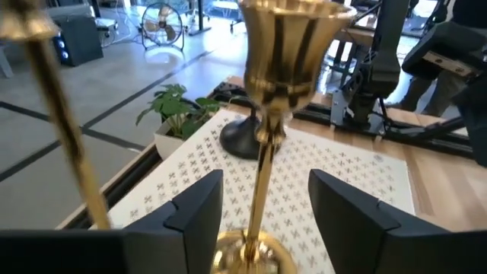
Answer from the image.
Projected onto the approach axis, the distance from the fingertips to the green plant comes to 32.7cm.
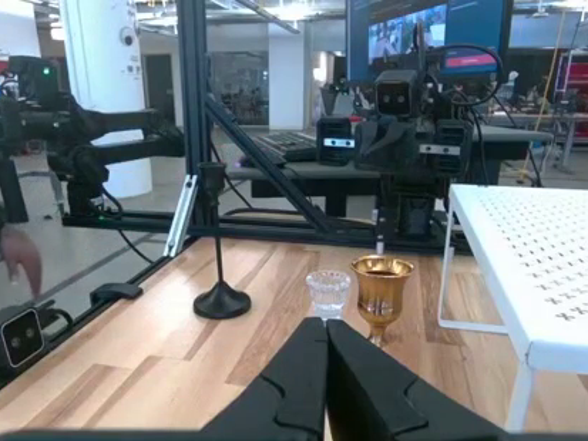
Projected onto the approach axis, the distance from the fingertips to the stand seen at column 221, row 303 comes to 38.7cm.
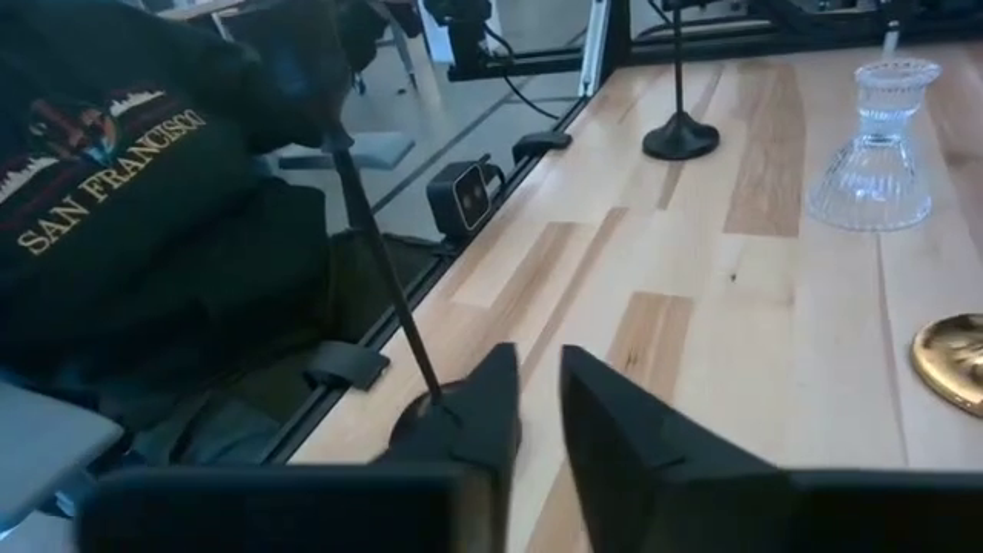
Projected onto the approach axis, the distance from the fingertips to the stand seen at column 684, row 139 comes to 37.3cm.
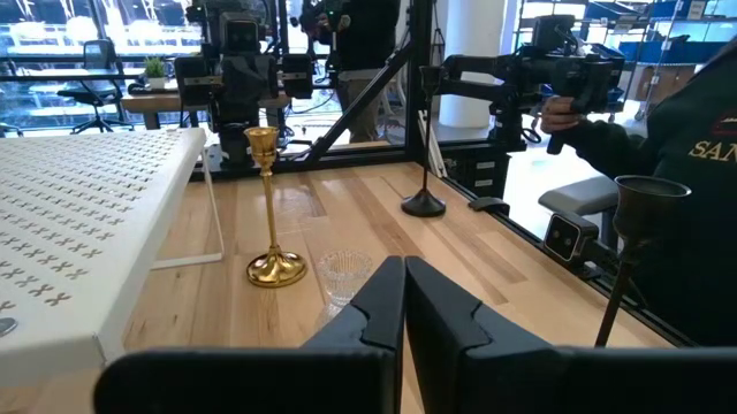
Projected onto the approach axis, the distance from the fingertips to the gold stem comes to 27.5cm.
